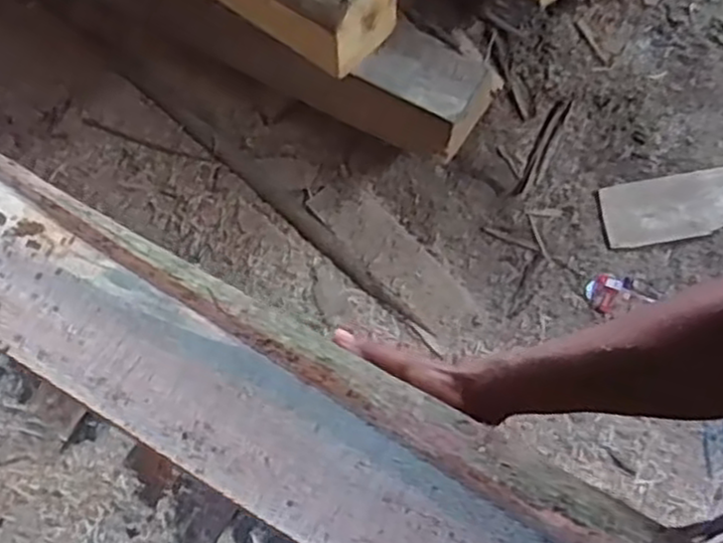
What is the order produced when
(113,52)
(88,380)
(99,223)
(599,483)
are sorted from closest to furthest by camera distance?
1. (88,380)
2. (99,223)
3. (599,483)
4. (113,52)

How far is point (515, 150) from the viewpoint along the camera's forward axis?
5.366 feet

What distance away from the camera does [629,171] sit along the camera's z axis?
64.25 inches

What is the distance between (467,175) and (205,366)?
1.18 meters

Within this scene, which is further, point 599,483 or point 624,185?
point 624,185

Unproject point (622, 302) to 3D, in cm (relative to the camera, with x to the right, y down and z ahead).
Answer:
(52.0, 6.2, 153.8)

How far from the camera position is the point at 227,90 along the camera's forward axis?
68.53 inches

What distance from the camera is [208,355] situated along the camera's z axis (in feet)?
1.83

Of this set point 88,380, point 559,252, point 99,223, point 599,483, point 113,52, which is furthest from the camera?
point 113,52

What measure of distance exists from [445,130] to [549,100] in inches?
12.80

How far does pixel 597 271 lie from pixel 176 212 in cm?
91.7

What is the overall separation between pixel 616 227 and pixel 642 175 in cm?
13.1

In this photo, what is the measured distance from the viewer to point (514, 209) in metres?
1.64

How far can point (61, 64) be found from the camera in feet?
6.33

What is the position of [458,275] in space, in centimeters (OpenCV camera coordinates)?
(20.5, 0.9, 163.5)

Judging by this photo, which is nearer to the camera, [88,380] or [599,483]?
[88,380]

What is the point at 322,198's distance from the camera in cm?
173.1

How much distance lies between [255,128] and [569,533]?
1.42 meters

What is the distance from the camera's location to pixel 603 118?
165.3 cm

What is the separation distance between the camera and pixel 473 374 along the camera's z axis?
2.025 ft

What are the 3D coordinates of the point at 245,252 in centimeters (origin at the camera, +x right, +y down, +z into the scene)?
(-25.2, -4.2, 168.2)

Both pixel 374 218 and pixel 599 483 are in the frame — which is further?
pixel 374 218

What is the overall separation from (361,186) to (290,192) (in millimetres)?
162
